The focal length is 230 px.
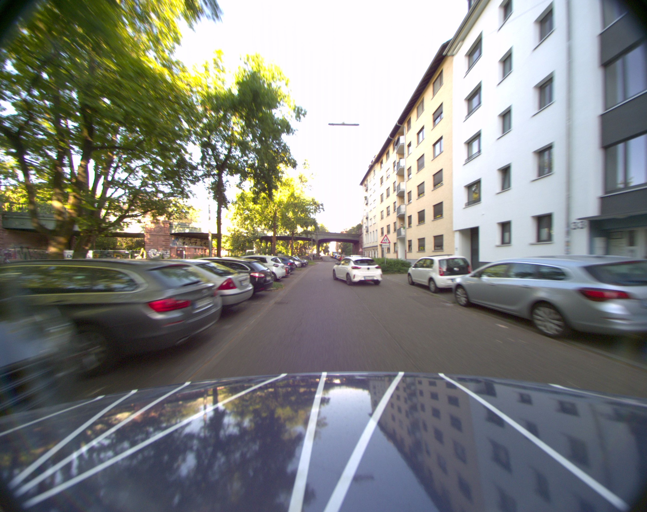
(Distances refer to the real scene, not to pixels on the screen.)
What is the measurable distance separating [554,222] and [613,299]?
8234mm

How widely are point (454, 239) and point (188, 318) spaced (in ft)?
59.8

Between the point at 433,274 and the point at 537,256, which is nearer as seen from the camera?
the point at 433,274

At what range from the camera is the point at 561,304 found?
395 centimetres

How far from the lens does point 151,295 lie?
3093 mm

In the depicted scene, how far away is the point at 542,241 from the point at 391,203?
22549 millimetres

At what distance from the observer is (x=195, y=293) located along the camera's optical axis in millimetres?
3665

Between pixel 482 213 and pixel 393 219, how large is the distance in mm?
17223

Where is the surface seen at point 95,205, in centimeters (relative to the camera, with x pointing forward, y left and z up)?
(1442, 1456, 338)

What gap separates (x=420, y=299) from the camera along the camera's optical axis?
8.68m

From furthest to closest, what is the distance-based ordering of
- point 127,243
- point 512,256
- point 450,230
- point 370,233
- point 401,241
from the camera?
point 127,243
point 370,233
point 401,241
point 450,230
point 512,256

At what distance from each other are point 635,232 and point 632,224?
512 millimetres

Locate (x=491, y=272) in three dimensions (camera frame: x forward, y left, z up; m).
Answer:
(5.88, -4.31, -0.35)

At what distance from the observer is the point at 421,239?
2264 centimetres

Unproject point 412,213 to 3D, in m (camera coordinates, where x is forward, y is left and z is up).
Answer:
(24.68, -9.54, 4.86)

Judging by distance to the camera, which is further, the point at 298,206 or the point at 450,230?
the point at 298,206

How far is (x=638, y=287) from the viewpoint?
3.79 metres

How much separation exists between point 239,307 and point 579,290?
6647 millimetres

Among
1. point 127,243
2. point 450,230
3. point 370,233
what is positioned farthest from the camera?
point 127,243

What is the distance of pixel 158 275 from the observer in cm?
347

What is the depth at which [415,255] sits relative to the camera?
2410cm

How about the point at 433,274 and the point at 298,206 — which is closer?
the point at 433,274

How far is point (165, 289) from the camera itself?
3282mm
